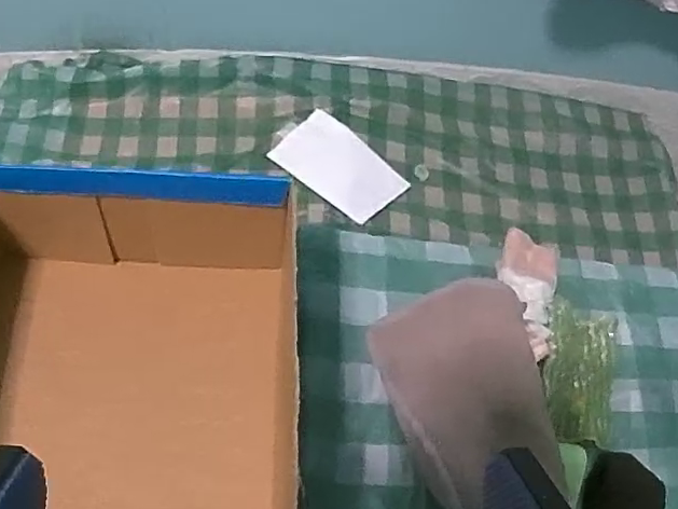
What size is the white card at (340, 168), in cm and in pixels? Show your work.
Real span ~ 18.4 cm
Edge pixels: (292, 130), (387, 204)
Span in the image = sqrt((387 - 292)**2 + (204 - 130)**2) = 120 px
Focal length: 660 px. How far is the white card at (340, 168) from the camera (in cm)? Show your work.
Distance = focal length * real span / span in the image = 660 * 18.4 / 120 = 101.2 cm
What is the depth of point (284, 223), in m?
0.439
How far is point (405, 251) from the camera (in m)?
0.512
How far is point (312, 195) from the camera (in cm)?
93.8
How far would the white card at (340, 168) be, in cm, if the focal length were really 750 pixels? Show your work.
Distance = focal length * real span / span in the image = 750 * 18.4 / 120 = 115.0 cm
